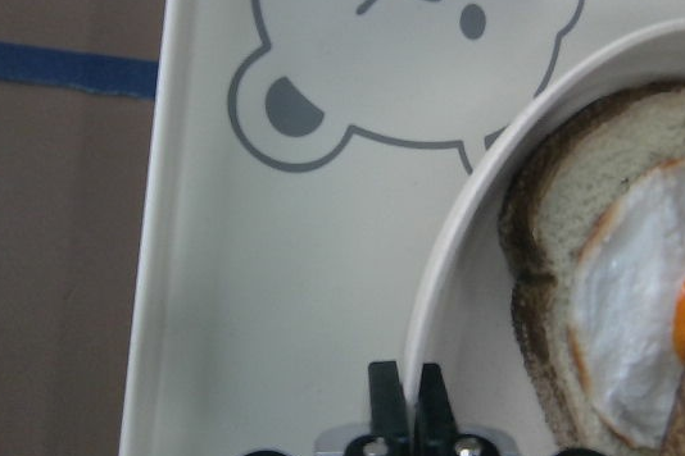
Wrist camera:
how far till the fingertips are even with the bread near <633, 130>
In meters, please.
Roughly 0.021 meters
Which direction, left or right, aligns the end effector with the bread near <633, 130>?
Right
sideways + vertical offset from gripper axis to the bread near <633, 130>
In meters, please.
Right: 0.069 meters; up: 0.073 meters
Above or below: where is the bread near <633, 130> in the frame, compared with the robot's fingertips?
Above
